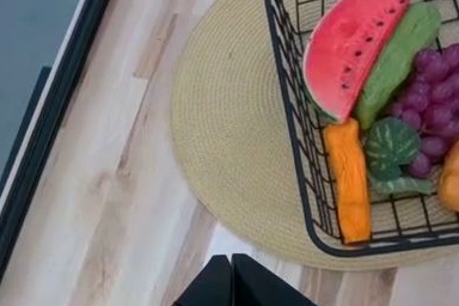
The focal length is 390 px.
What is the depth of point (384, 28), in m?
0.347
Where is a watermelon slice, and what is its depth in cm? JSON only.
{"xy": [352, 32], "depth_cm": 35.8}
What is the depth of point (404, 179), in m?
0.340
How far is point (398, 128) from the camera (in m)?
0.325
